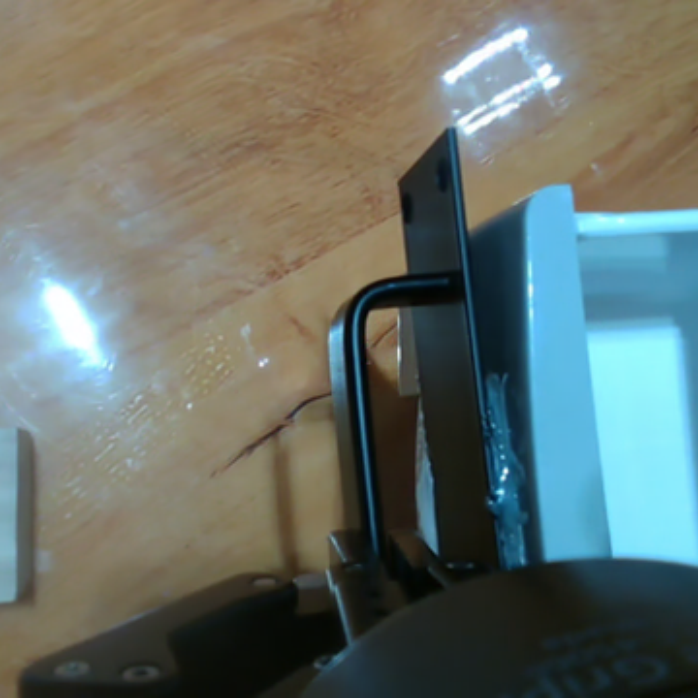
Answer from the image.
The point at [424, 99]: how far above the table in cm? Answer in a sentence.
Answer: It's 0.0 cm up.
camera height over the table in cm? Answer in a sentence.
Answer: It's 36.8 cm up.
